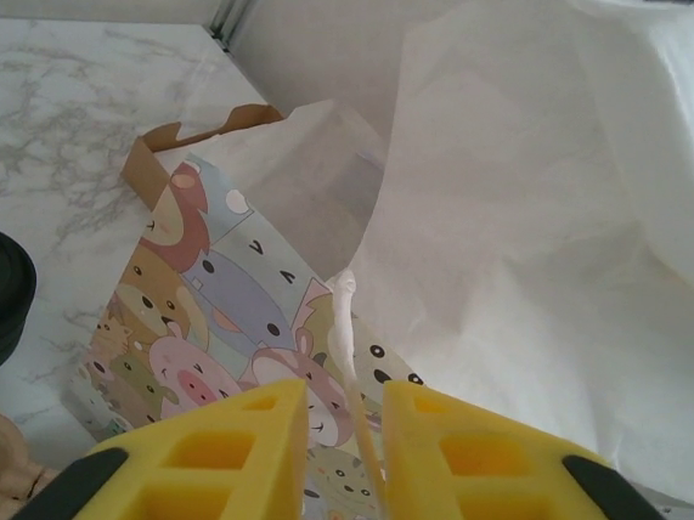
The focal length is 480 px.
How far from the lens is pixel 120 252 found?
431mm

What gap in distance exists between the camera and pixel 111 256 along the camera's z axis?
42.2 cm

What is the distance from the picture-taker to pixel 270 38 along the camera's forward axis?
75.0 centimetres

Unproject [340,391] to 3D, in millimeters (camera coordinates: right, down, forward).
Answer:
(-2, 52, 189)

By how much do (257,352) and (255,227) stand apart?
61 millimetres

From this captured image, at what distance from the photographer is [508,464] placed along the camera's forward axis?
0.225 ft

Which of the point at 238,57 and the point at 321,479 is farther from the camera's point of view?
the point at 238,57

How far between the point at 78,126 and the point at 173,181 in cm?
38.1

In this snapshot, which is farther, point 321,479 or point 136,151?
point 136,151

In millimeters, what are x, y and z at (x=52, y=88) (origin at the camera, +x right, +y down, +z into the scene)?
(-306, -179, 485)

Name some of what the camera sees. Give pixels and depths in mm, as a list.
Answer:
- cartoon-printed paper bag (223, 318): 201 mm

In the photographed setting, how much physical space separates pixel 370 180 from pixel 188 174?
0.382ft

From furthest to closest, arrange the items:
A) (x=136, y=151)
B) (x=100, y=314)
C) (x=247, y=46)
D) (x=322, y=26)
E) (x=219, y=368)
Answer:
(x=247, y=46)
(x=322, y=26)
(x=136, y=151)
(x=100, y=314)
(x=219, y=368)

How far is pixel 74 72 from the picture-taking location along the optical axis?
1.687 feet

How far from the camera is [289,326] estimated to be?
0.185 m

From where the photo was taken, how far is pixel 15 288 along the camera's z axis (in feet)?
0.959

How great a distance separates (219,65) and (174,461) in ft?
2.329

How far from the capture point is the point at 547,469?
0.062 m
